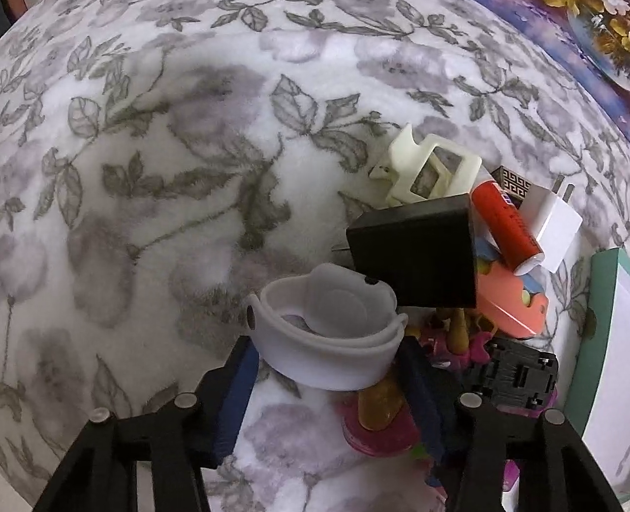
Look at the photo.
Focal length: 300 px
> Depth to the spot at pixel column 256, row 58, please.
Roughly 17 centimetres.
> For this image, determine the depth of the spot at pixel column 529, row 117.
Estimated at 20 centimetres.
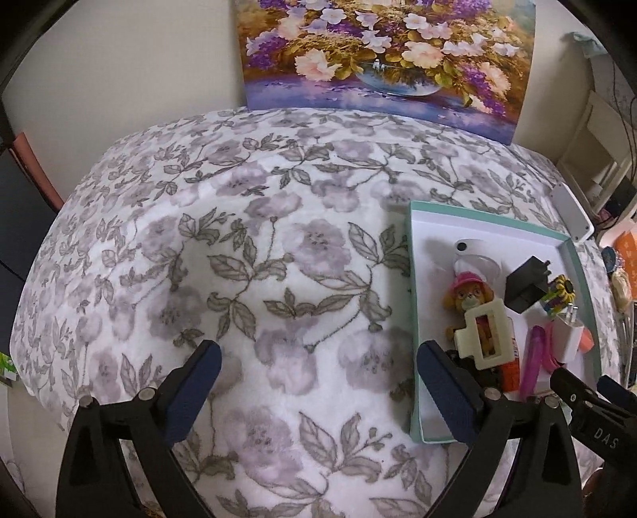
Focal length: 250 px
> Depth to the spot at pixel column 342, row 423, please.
Roughly 17 centimetres.
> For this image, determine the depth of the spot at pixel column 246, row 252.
Estimated at 26 centimetres.
